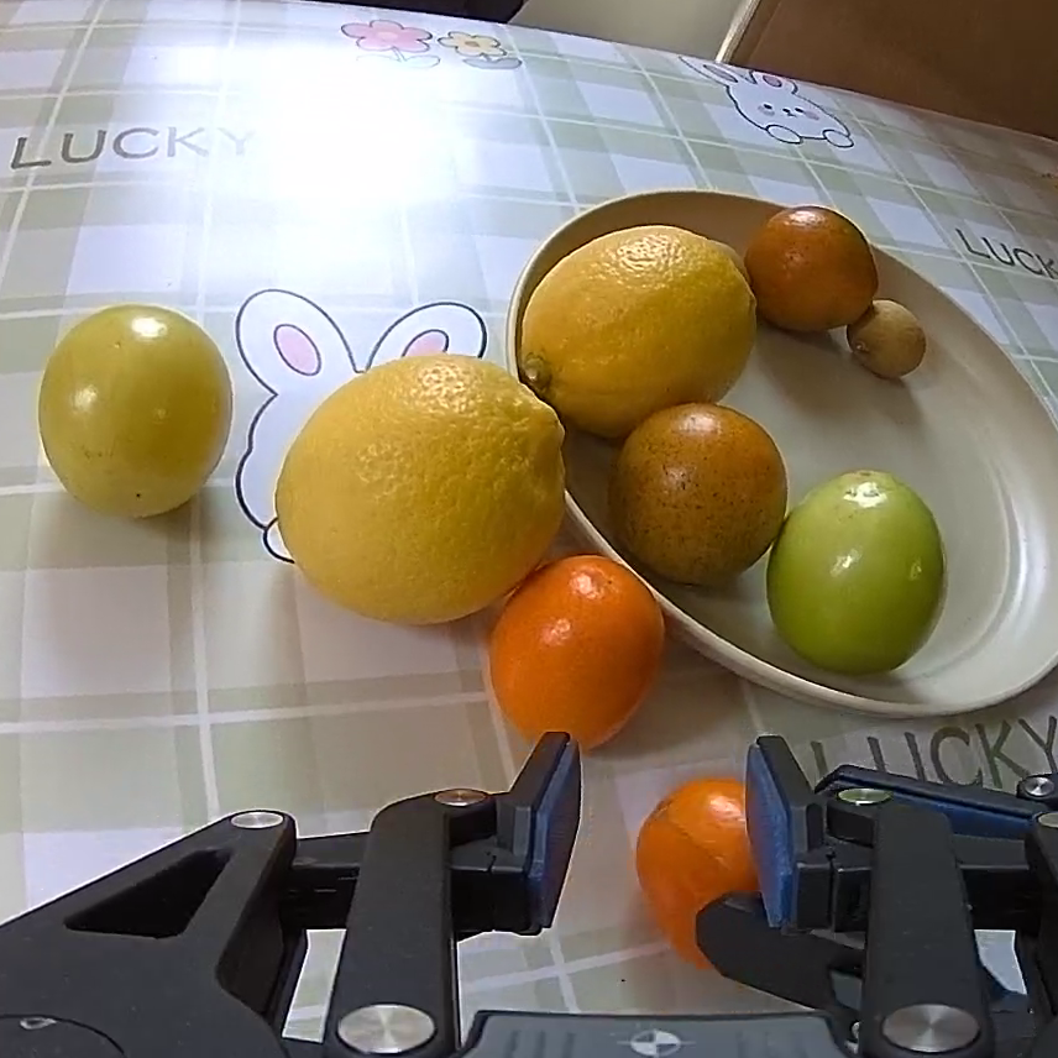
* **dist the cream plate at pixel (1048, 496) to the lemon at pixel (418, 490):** 0.218 meters
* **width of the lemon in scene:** 0.060 meters
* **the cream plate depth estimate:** 0.293 meters
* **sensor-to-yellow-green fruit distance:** 0.167 meters
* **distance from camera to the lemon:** 0.167 meters
